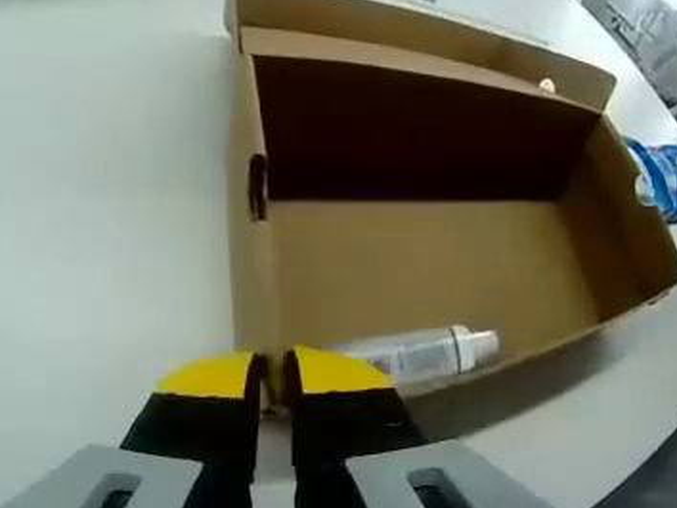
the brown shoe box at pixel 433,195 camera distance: 28.4 centimeters
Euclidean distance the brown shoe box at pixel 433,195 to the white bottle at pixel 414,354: 13.1 centimeters
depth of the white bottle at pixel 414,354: 19.4 centimeters
